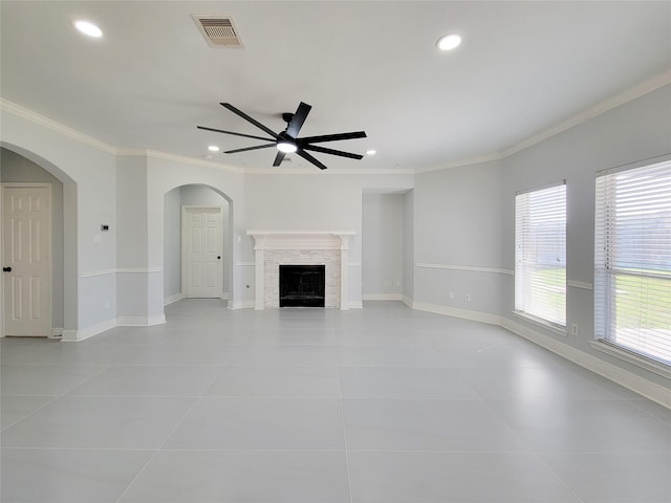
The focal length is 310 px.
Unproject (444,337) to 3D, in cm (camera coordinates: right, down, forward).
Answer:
(157, 125, 443)

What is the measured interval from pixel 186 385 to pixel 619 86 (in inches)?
194

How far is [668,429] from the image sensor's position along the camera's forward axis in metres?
2.26

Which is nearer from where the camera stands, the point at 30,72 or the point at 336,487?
the point at 336,487

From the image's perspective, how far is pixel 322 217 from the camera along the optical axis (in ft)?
20.9

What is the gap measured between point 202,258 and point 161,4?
619 cm

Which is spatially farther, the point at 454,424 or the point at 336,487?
the point at 454,424

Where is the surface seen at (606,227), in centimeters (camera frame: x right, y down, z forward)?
(286, -25, 324)

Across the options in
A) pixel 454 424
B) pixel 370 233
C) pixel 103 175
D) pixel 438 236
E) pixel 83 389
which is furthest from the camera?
pixel 370 233

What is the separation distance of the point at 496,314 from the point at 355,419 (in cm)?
383

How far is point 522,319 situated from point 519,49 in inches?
143

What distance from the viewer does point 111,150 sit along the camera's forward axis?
4.81 meters

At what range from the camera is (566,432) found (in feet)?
7.26

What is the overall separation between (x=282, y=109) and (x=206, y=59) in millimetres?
1015

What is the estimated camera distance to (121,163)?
494 centimetres

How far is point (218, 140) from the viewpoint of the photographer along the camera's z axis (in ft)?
14.6

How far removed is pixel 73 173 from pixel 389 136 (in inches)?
170

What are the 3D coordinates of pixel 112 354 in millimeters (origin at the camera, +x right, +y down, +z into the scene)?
(-2698, 1251, 3717)

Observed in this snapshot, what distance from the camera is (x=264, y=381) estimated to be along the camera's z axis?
2.97 meters

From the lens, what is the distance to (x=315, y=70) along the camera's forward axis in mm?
2607

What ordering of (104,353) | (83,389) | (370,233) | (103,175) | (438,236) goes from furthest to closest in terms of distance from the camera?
(370,233) > (438,236) > (103,175) > (104,353) > (83,389)

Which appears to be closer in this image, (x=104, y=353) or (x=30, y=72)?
(x=30, y=72)

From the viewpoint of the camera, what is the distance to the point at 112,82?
2.78m
